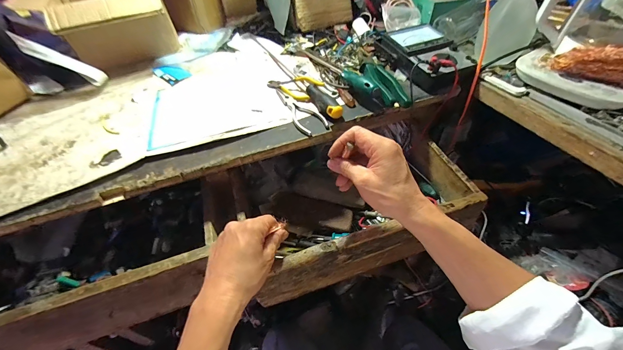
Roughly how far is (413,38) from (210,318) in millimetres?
588

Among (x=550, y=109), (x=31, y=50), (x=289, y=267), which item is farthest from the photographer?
(x=31, y=50)

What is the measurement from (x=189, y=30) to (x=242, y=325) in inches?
37.99

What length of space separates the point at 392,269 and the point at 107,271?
0.897 metres

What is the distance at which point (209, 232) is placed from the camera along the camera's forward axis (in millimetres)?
445

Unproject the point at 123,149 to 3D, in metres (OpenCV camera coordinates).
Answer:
(-0.316, -0.042, 0.463)

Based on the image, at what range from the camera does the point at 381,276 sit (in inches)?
41.10

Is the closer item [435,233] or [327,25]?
[435,233]

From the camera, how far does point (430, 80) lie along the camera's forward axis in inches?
20.13

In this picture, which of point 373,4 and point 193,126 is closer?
point 193,126

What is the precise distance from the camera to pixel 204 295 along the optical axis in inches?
12.06

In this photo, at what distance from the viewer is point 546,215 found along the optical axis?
690mm

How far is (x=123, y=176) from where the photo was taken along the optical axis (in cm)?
42.2

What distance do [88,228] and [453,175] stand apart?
0.663 m

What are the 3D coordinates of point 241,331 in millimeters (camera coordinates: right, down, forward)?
(-247, 557, 981)

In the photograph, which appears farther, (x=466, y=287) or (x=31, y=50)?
(x=31, y=50)

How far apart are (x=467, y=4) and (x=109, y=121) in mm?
788

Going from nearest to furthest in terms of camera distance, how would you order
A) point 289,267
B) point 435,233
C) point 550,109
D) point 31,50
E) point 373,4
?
point 435,233, point 289,267, point 550,109, point 31,50, point 373,4

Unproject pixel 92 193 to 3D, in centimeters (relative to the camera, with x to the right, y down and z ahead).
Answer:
(-32.1, 2.6, 40.4)

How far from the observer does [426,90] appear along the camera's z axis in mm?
522

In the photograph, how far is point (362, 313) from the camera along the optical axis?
0.999 m

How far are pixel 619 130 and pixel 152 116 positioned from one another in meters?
0.743

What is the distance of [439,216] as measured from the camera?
313 mm
